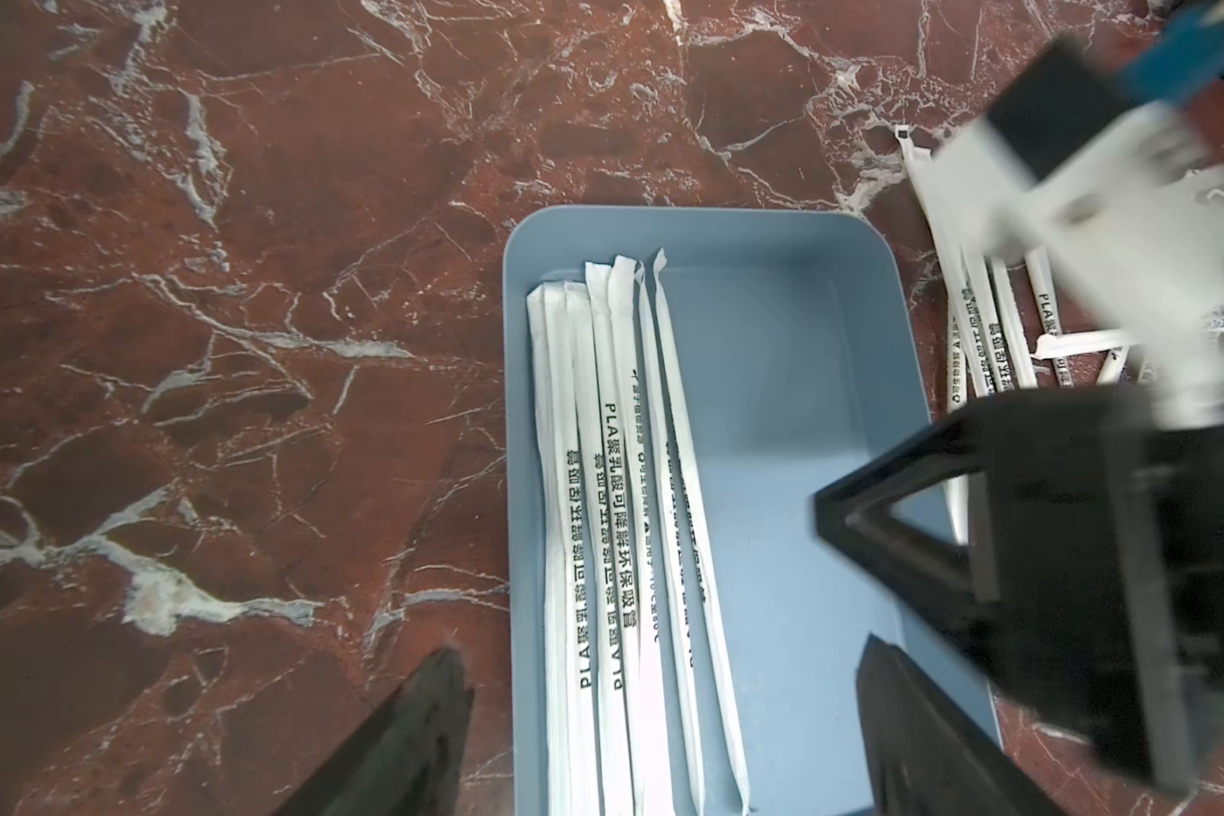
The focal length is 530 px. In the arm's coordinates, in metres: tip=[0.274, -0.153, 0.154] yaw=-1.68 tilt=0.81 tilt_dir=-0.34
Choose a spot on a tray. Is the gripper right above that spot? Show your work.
Tray: at (786, 294)
Spot straight below the gripper: (588, 603)
Gap right in the image: about 0.100 m
Gap up in the image: about 0.143 m
Image right, in the arm's axes = (cos(yaw), sin(yaw)) = (cos(-1.68), sin(-1.68)) = (-0.109, -0.994)
Image up, in the arm's axes = (-sin(yaw), cos(yaw)) = (0.994, -0.109)
Move = gap right * image right + gap up * image up = 0.100 * (-0.109, -0.994) + 0.143 * (0.994, -0.109) = (0.131, -0.115) m
Goal = tip + move = (0.274, -0.153) + (0.131, -0.115) = (0.405, -0.268) m
Length of the move = sqrt(0.131^2 + (-0.115)^2) = 0.174 m
Lined up (within 0.02 m)? 0.174 >= 0.02, so no
